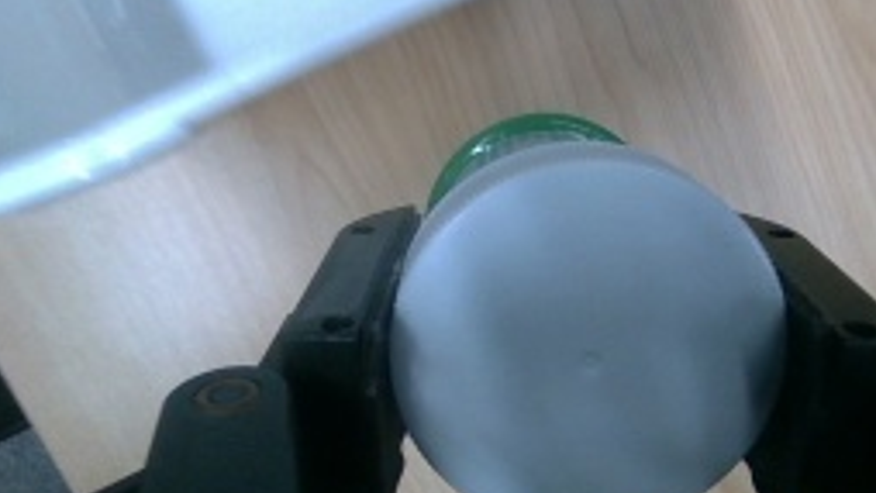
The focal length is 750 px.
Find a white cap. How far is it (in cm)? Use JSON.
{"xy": [588, 315], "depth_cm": 7.8}
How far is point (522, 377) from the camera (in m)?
0.079
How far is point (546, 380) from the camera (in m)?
0.079
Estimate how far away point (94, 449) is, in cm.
27.1
